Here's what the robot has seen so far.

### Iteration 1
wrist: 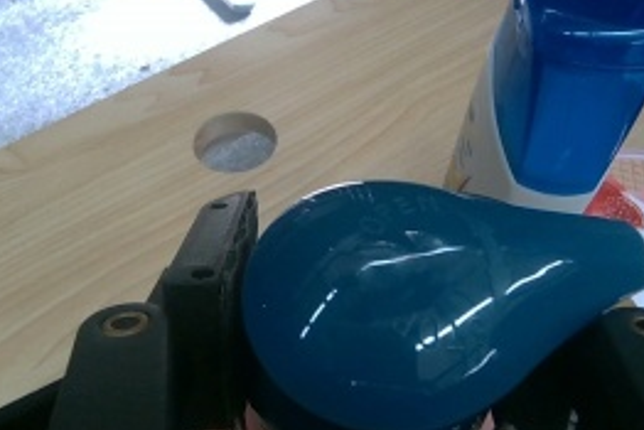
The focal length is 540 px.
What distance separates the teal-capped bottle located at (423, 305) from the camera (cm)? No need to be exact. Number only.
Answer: 7

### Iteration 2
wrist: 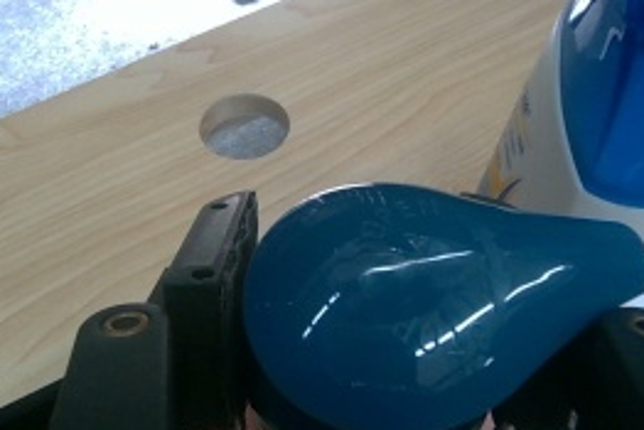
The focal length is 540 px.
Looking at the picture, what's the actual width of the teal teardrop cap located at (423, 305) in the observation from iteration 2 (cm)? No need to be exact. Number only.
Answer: 5
